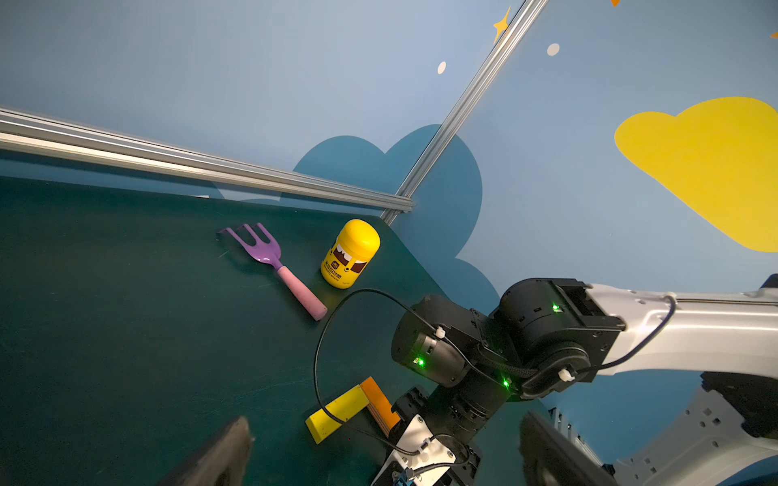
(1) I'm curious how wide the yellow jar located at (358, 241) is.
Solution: Around 6.4cm.
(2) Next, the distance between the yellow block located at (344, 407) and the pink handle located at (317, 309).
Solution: Around 13.5cm.
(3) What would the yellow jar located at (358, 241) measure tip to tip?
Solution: Around 12.1cm.
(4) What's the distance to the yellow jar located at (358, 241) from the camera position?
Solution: Around 44.8cm.
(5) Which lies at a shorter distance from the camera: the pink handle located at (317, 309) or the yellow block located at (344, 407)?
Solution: The yellow block.
